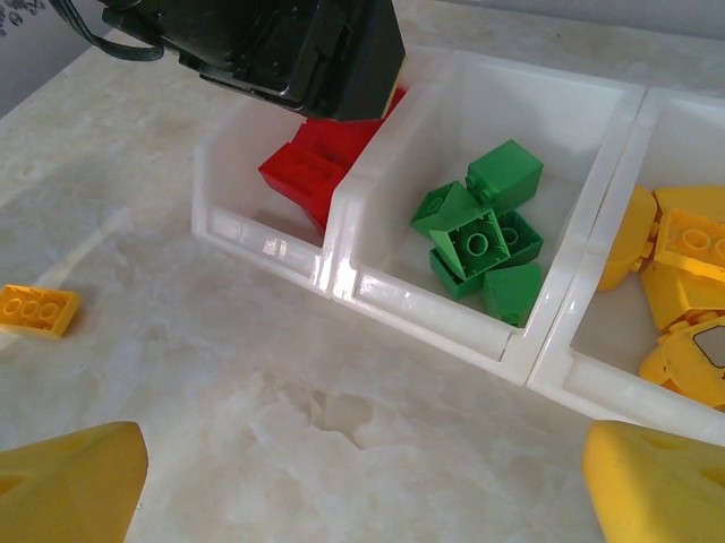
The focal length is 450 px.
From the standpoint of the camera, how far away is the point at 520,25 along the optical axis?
0.432 m

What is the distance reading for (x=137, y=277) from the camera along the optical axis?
34.3cm

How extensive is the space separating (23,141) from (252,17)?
426mm

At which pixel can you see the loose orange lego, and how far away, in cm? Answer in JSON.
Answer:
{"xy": [36, 309], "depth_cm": 31.8}

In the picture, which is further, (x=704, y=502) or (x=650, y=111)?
(x=650, y=111)

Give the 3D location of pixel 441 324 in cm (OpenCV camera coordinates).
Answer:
(4.3, 2.6, 24.2)

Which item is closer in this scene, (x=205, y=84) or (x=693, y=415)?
(x=693, y=415)

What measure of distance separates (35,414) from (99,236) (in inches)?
5.84

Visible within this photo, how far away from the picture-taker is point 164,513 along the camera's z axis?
9.86 inches

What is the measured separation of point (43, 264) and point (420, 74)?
337 mm

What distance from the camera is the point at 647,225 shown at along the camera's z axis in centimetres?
25.7

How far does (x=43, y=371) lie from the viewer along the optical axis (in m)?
0.313

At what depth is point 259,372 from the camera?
28.7cm

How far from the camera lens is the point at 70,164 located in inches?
16.98

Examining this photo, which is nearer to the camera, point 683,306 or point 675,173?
point 683,306

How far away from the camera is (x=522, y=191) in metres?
0.303

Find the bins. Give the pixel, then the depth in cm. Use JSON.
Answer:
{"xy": [341, 273], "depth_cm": 26.2}

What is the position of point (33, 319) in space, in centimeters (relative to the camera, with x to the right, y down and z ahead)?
(-23.6, 3.1, 31.6)

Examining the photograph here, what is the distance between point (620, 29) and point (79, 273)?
518mm
